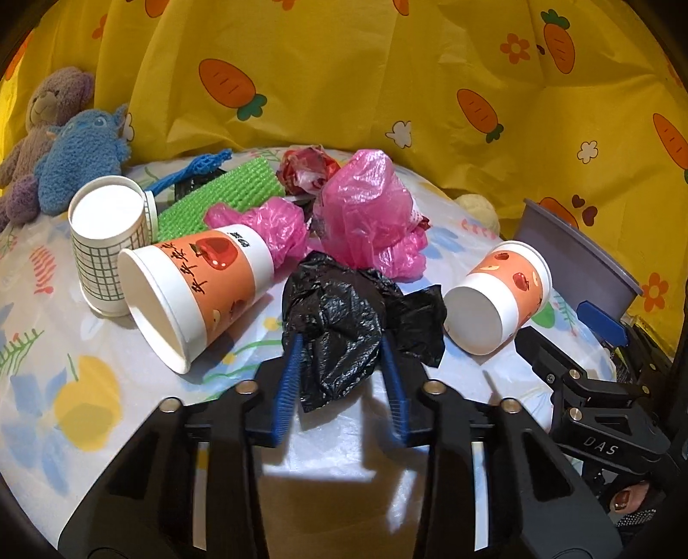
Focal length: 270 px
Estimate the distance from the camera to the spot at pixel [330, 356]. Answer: 4.1 inches
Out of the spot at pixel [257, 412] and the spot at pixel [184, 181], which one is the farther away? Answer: The spot at pixel [184, 181]
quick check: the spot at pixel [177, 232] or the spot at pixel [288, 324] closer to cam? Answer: The spot at pixel [288, 324]
